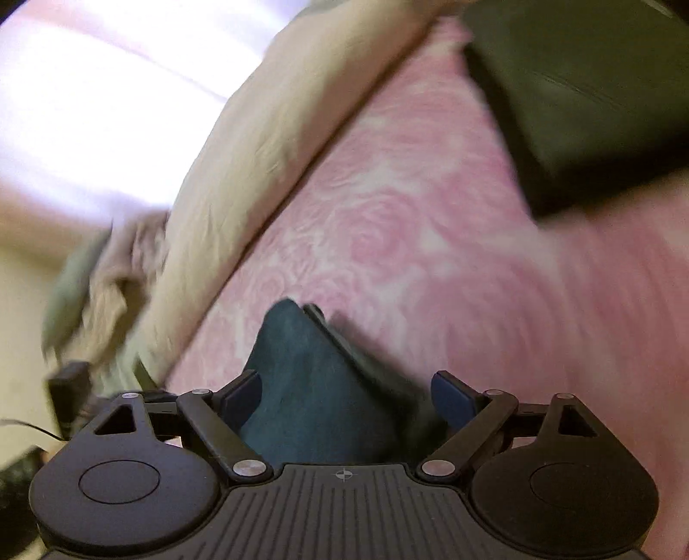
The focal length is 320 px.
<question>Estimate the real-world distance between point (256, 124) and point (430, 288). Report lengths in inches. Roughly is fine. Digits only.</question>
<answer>17</answer>
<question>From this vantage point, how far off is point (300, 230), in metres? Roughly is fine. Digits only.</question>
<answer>0.46</answer>
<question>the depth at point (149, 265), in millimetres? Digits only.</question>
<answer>876</answer>
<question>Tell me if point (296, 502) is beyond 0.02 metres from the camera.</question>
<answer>Yep.</answer>
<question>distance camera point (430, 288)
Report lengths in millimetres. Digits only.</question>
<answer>276</answer>
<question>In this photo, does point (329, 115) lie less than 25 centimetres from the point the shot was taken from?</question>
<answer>Nope.</answer>
